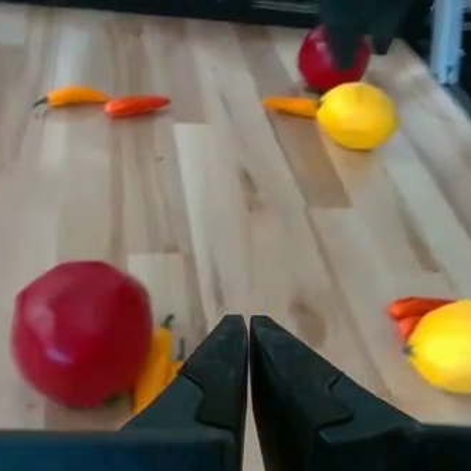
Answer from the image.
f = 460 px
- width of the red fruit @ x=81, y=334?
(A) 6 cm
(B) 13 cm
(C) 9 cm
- (A)
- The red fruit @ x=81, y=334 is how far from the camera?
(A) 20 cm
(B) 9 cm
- (A)
